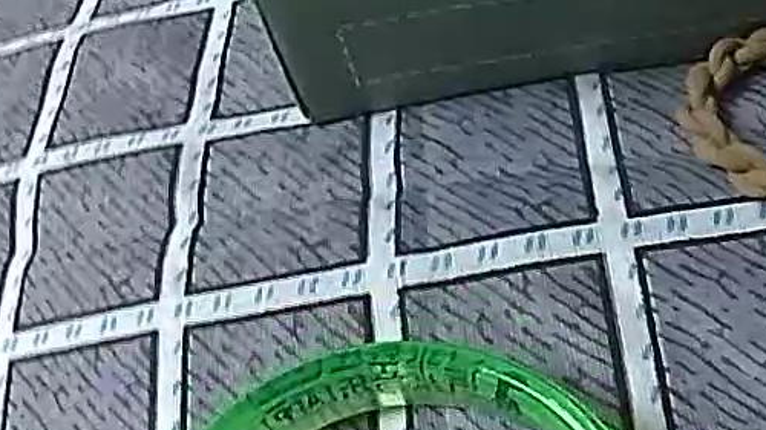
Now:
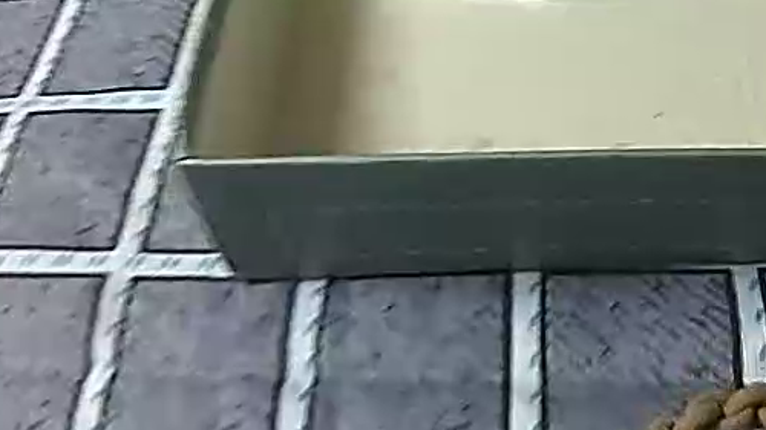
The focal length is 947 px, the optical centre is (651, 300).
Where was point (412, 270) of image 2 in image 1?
[480, 86]
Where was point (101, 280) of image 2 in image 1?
[176, 149]
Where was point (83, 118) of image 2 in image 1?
[139, 27]
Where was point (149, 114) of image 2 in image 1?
[203, 13]
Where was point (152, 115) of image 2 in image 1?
[206, 13]
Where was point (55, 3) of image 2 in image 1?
out of view
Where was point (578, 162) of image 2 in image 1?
out of view
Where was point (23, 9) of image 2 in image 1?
out of view
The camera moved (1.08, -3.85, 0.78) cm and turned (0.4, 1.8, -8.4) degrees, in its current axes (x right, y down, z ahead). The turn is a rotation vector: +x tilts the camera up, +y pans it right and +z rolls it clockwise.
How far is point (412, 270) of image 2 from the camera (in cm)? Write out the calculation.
Match in image 1: (480, 86)
Lens distortion: small
With the camera's turn undone = (480, 86) rotated by (-0.4, -1.8, 8.4) degrees = (482, 67)
Disparity in y = 67 - 270 = -203 px
Pixels from centre = 67 - 300 = -233 px
Depth = (focal length · move down - pixels from centre · move ahead) / disparity = (947 · (-3.85) - (-233) · 0.78) / (-203) = (-3645.95 - (-181.74)) / (-203) = -3464.21 / (-203) = 17.1 cm
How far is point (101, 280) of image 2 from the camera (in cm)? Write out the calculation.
Match in image 1: (176, 149)
Lens distortion: too large to triangulate
Estimated depth ≈ 15.7 cm
